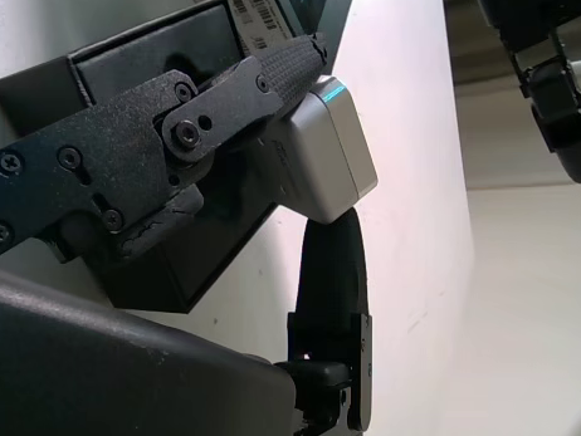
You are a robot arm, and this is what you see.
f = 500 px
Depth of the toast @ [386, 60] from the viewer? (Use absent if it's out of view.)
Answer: absent
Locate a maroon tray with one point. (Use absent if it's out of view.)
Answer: absent
How much distance lies between the surface at [210, 171] and the surface at [507, 102], point to point?
Answer: About 2.060 meters
Is the box @ [147, 58] further away from the camera than the surface at [283, 14]? (yes/no)
(Use absent if it's out of view.)
Answer: No
